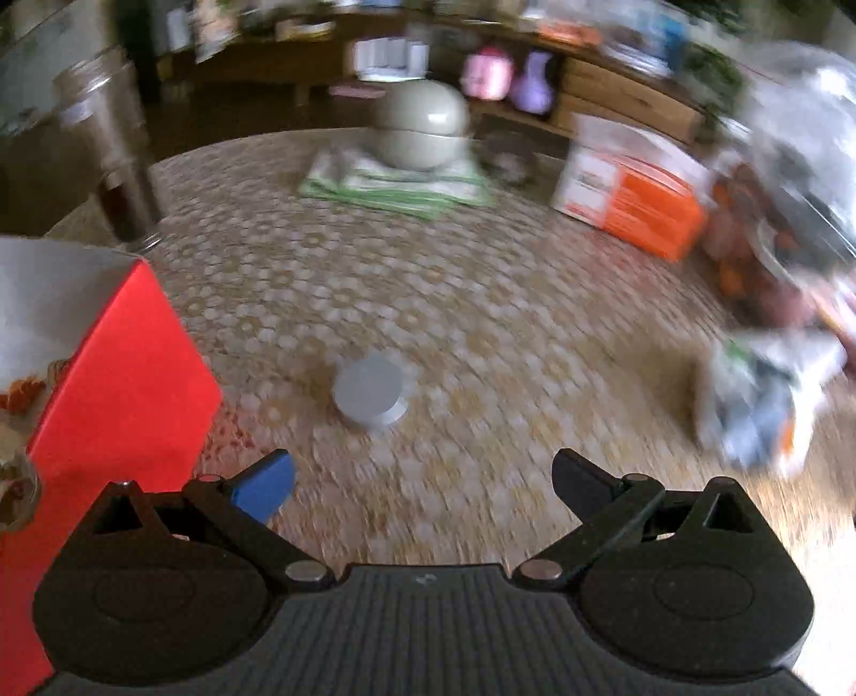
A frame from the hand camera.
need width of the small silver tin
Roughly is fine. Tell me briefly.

For the small silver tin, the width is 41 millimeters.

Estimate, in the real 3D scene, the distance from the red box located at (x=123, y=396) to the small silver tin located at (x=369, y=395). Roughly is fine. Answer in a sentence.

The vector from the red box to the small silver tin has a length of 124 millimeters.

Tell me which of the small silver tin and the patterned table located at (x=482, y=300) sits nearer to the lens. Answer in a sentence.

For the small silver tin versus the patterned table, closer to the camera is the small silver tin.

